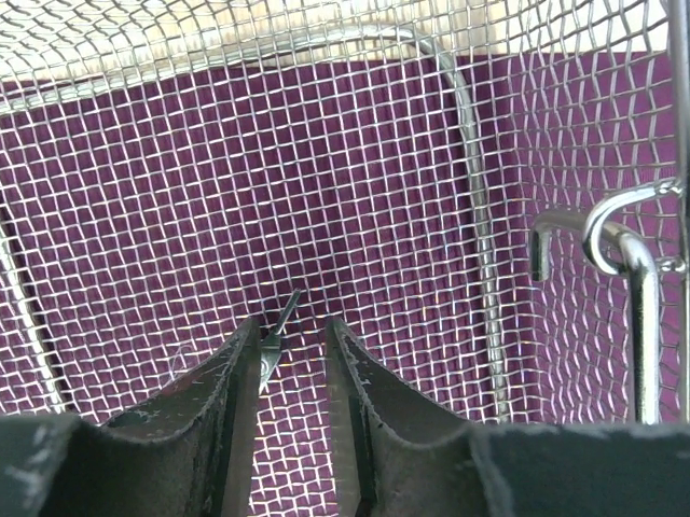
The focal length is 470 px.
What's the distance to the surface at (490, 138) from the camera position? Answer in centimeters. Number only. 14.7
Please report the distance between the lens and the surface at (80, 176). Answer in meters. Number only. 0.137
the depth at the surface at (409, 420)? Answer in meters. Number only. 0.073
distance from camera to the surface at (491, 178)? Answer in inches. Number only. 5.9
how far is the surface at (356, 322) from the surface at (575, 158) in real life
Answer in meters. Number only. 0.079
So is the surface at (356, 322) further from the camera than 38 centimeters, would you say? no
